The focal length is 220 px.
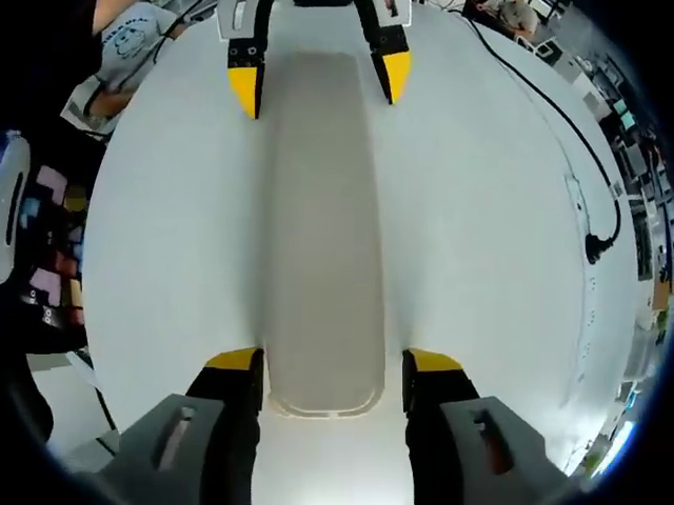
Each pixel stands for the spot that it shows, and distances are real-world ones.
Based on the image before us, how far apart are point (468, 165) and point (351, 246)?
0.11 m

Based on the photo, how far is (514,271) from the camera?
12.4cm

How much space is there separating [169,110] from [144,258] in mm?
155

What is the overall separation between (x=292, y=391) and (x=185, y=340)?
3.38 inches

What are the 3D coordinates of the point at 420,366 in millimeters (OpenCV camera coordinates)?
(38, 50, 82)

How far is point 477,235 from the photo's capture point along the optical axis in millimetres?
127

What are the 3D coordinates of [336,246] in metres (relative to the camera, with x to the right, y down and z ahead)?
(0.001, -0.002, 0.109)

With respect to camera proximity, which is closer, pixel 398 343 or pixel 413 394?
pixel 413 394

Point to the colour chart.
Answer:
(53, 263)

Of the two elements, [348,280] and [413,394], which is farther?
[348,280]

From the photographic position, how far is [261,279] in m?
0.12

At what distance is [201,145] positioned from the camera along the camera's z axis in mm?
137

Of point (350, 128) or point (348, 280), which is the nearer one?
point (348, 280)

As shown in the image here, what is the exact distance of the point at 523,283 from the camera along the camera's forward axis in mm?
123

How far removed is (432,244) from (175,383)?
20.7cm

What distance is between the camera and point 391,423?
0.11 m

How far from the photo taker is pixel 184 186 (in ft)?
0.43

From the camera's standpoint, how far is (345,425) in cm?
11.1
